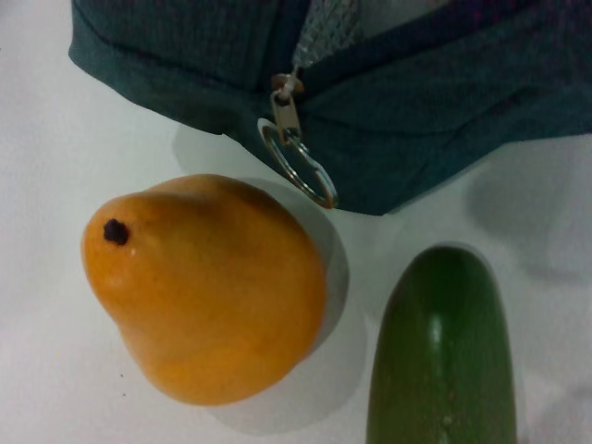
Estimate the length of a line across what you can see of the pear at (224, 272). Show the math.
Real span ≈ 7.1 cm
Edge pixels: (121, 334), (301, 227)
Span in the image = √((301 - 121)² + (334 - 227)²) = 209 px
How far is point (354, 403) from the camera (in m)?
0.218
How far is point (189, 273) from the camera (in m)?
0.147
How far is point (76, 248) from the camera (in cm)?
23.7
